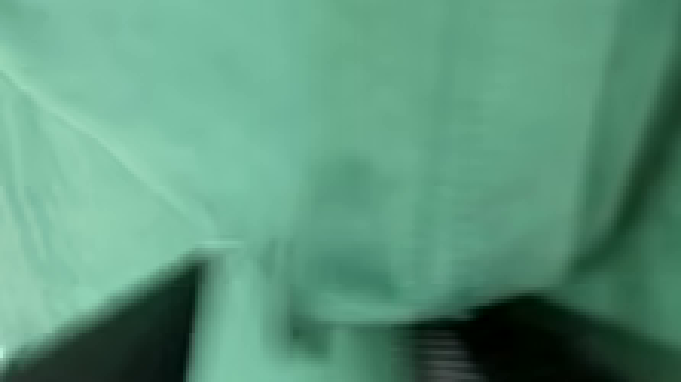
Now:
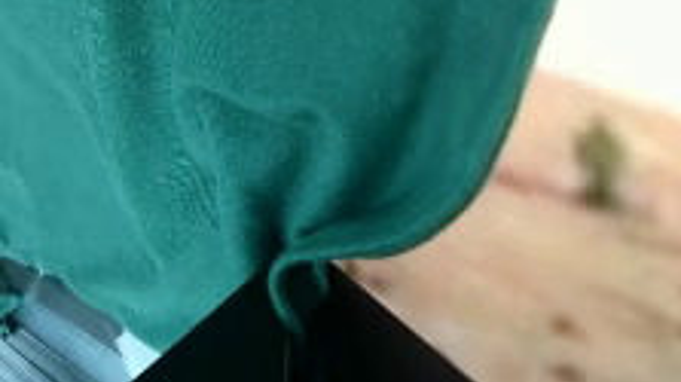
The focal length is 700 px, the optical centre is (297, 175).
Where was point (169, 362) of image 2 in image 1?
on the gripper
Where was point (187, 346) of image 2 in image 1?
on the gripper
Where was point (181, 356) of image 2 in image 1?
on the gripper
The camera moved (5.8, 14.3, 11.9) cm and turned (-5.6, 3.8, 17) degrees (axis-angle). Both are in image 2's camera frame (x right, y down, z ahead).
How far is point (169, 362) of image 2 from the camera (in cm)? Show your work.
Same point in image 1: it moves with the camera, so can't triangulate
Depth: about 12.8 cm
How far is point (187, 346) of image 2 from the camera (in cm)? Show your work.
Same point in image 1: it moves with the camera, so can't triangulate
Depth: about 13.3 cm
